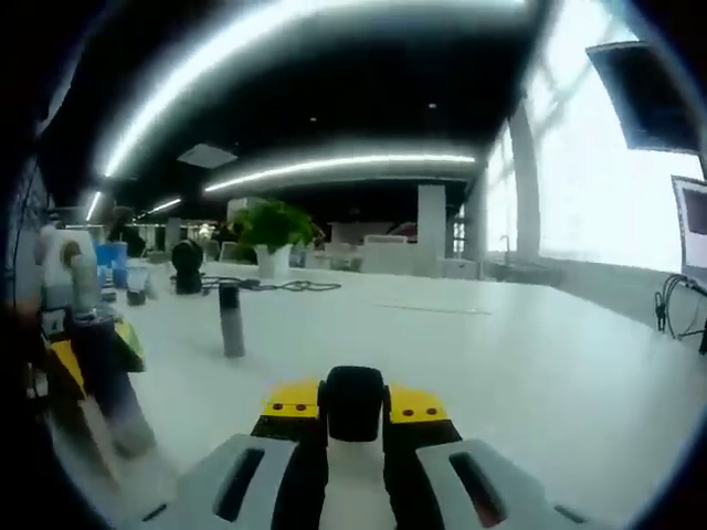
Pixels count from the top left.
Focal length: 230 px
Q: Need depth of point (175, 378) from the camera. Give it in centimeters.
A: Around 15.2 centimeters.
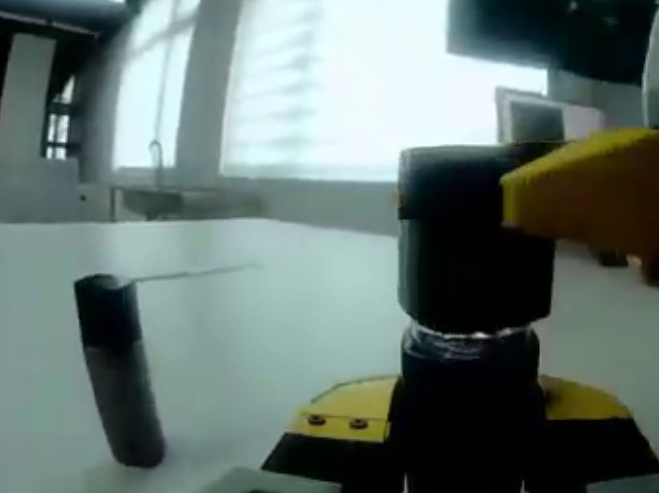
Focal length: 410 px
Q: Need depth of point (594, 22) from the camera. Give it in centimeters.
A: Around 78.5 centimeters.
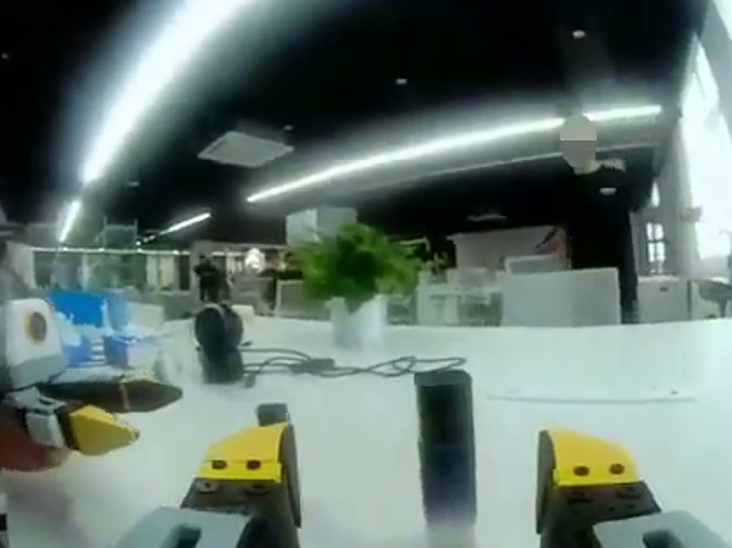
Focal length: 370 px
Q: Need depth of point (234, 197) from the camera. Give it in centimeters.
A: Around 500.4 centimeters.
